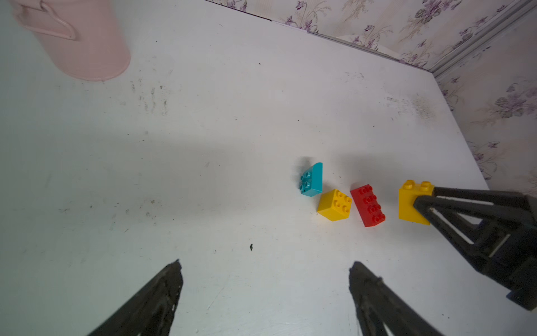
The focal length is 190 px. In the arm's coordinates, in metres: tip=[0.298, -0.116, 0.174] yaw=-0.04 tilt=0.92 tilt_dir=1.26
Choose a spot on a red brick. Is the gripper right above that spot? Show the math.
Red brick: pixel (368, 205)
Going straight down, the gripper lands at: (222, 260)
Error right in the picture ≈ 0.245 m
Error up in the picture ≈ 0.078 m
Picture right, in the arm's axes = (cos(yaw), sin(yaw)) = (cos(-0.04), sin(-0.04)) = (0.999, -0.040)
Picture up, in the arm's axes = (-sin(yaw), cos(yaw)) = (0.040, 0.999)
Move = error right * picture right + error up * picture up = 0.245 * (0.999, -0.040) + 0.078 * (0.040, 0.999) = (0.248, 0.068) m
Goal = tip + move = (0.298, -0.116) + (0.248, 0.068) = (0.546, -0.048) m
Length of the move = sqrt(0.248^2 + 0.068^2) = 0.257 m
Lined up (within 0.02 m)? 0.257 >= 0.02, so no
